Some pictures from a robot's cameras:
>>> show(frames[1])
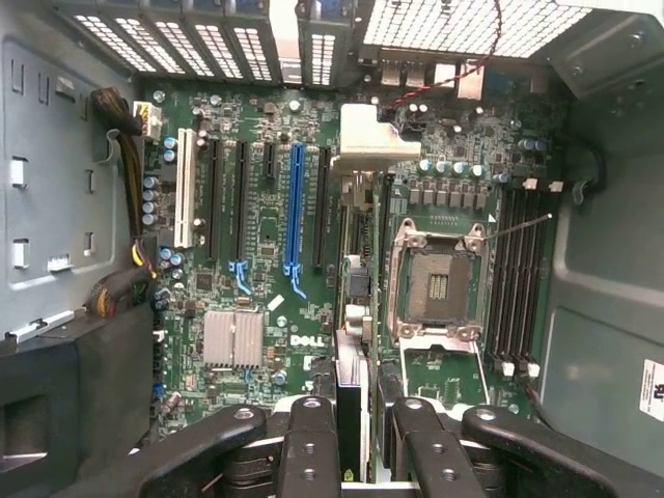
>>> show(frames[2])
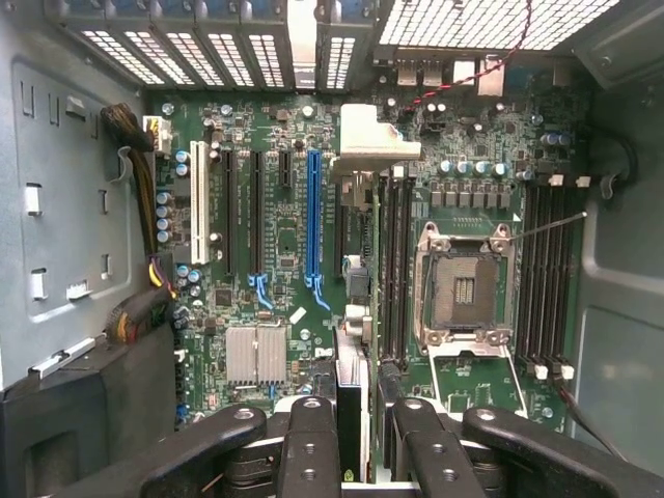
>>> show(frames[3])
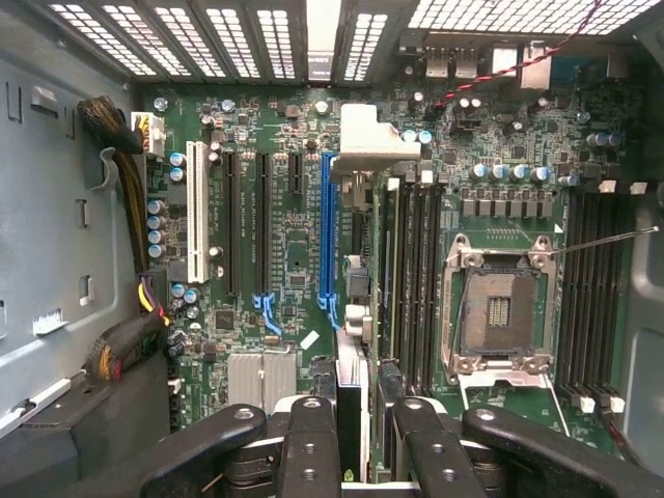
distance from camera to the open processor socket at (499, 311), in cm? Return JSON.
{"answer_cm": 27.3}

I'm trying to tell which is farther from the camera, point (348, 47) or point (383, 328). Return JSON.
{"answer": "point (383, 328)"}

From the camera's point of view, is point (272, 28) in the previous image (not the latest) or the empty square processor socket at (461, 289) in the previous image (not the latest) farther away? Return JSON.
{"answer": "empty square processor socket at (461, 289) in the previous image (not the latest)"}

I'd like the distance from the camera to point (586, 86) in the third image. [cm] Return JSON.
{"answer_cm": 25.9}

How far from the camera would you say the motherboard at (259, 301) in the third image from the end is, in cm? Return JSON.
{"answer_cm": 31.8}

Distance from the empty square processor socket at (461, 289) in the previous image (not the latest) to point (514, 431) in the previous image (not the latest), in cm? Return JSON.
{"answer_cm": 22.4}

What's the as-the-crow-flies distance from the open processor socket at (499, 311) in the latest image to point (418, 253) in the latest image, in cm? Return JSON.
{"answer_cm": 6.9}

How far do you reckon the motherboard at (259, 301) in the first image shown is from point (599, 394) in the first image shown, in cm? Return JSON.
{"answer_cm": 24.5}

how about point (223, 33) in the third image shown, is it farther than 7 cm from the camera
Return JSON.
{"answer": true}

